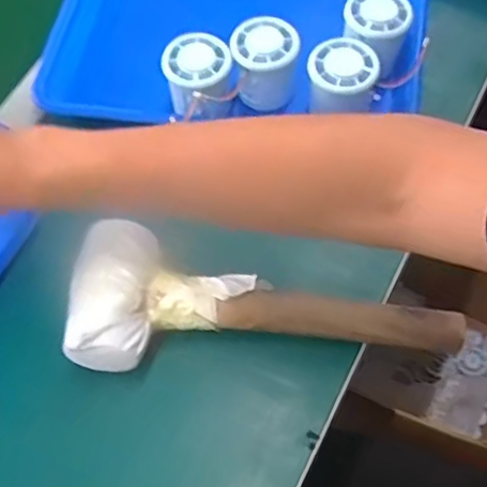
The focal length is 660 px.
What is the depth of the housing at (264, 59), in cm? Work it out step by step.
Opposite edges: (264, 16), (264, 114)
Physical size ≈ 8.4 cm
Size in pixels = 114 − 16 = 98 px
Distance from the camera = focal length × physical size / size in pixels = 660 × 8.4 / 98 = 56.6 cm
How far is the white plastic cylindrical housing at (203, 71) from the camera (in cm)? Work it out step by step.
Opposite edges: (199, 32), (199, 120)
Physical size ≈ 7.4 cm
Size in pixels = 120 − 32 = 88 px
Distance from the camera = focal length × physical size / size in pixels = 660 × 7.4 / 88 = 55.5 cm
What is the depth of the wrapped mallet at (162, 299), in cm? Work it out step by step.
Opposite edges: (81, 243), (459, 349)
Physical size ≈ 27.8 cm
Size in pixels = √((459 − 81)² + (349 − 243)²) = 393 px
Distance from the camera = focal length × physical size / size in pixels = 660 × 27.8 / 393 = 46.7 cm
